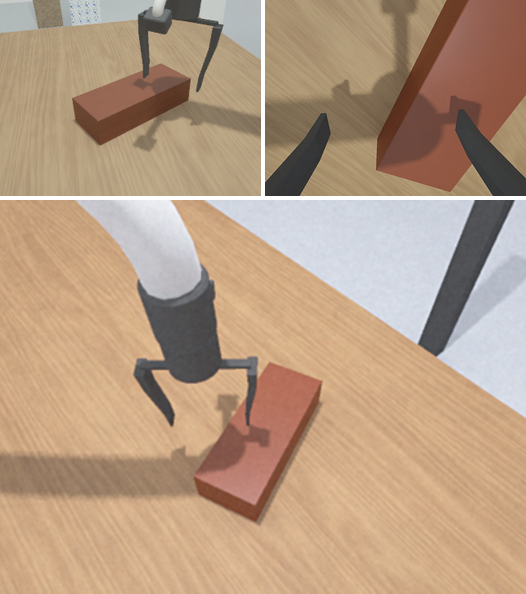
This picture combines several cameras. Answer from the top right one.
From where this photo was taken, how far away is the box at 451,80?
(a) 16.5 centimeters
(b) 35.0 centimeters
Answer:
a
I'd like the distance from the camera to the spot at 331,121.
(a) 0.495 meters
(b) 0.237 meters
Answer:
b
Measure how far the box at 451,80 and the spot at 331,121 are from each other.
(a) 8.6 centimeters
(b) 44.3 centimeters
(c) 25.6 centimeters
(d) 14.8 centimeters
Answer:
d
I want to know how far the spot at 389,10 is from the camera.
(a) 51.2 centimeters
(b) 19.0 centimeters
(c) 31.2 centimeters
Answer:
b
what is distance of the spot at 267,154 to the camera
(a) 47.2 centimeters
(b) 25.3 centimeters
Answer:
b
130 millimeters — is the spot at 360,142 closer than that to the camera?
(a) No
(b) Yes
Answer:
a
